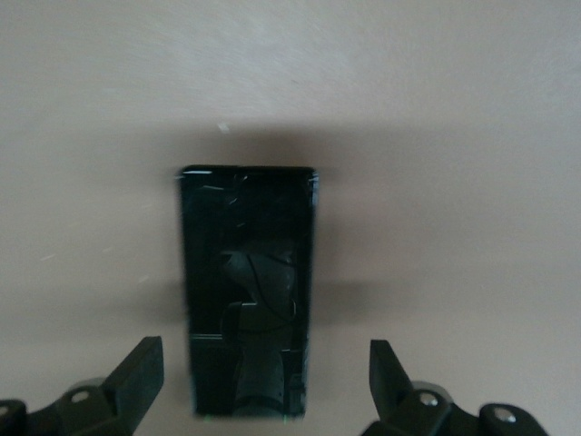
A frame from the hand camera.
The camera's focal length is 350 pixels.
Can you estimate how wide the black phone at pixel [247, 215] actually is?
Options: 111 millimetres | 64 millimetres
64 millimetres
